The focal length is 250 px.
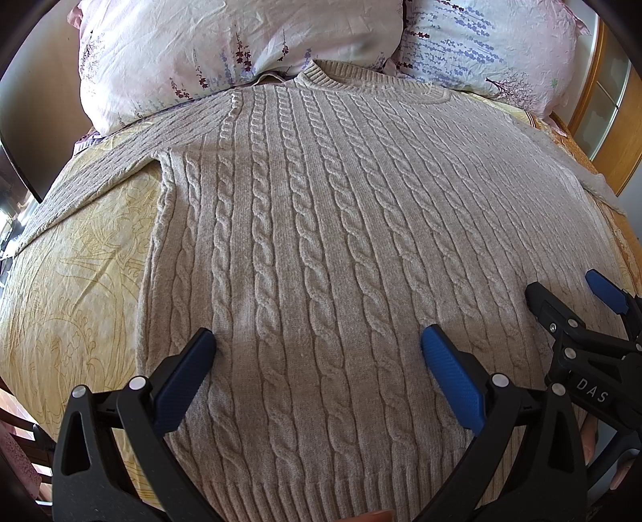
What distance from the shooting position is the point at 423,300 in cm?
11.6

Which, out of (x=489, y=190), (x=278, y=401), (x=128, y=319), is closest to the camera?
(x=278, y=401)

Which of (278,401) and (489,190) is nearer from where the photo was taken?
(278,401)

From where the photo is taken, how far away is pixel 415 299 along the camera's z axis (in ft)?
0.38

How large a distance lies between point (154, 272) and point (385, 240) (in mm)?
131

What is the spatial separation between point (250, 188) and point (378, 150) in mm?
105

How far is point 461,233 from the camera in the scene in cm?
13.7

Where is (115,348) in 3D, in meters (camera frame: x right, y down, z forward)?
(-0.124, 0.052, 0.104)

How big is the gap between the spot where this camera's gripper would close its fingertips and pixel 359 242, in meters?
0.05

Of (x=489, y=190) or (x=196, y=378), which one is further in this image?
(x=489, y=190)

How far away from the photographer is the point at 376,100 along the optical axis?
0.807 feet

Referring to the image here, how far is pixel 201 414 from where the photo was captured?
0.09 m

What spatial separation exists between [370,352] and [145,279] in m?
0.12

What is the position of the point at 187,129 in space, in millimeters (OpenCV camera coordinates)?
(-146, -146, 215)

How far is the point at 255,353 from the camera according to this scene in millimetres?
102

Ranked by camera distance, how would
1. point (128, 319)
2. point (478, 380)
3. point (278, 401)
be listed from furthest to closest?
point (128, 319), point (278, 401), point (478, 380)

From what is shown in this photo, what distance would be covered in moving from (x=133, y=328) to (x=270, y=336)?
8.9 cm

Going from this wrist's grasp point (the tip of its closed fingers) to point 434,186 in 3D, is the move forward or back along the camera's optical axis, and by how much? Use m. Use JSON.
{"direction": "forward", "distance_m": 0.029}

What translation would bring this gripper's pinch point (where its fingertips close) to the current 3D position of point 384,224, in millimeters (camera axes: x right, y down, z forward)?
(38, -57, 9)

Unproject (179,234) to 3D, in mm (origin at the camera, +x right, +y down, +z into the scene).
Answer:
(-88, -18, 137)

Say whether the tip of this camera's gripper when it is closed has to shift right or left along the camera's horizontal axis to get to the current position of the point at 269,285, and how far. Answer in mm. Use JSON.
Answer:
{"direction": "left", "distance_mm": 25}

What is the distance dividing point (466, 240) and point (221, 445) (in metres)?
0.17

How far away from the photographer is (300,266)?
12.5 cm

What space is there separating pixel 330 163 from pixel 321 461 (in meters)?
0.18

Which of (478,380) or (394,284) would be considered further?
(394,284)

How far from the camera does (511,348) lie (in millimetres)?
97

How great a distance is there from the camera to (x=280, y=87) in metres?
0.26
